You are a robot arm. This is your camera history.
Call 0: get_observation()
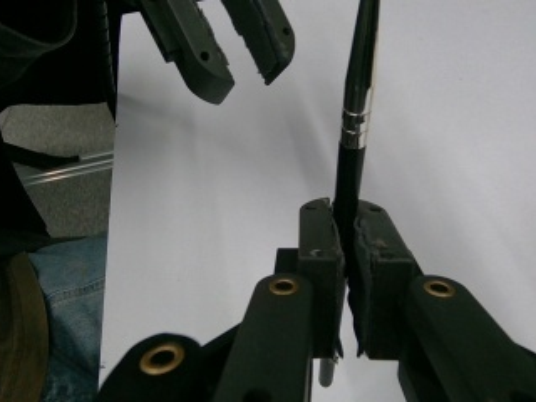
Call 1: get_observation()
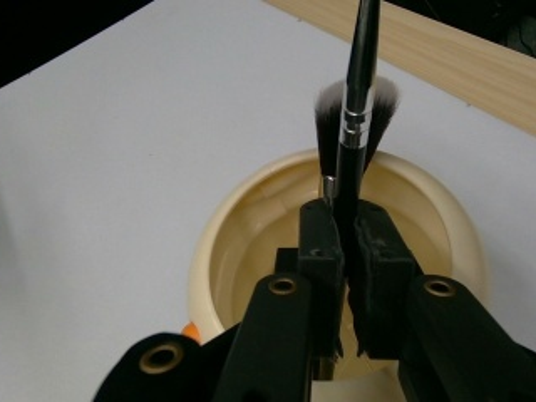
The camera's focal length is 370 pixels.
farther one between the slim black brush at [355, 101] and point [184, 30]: Point [184, 30].
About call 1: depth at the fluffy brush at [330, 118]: 9 centimetres.
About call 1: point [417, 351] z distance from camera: 6 centimetres.
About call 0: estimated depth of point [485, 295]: 19 centimetres.
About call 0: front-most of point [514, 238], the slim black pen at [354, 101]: The slim black pen at [354, 101].
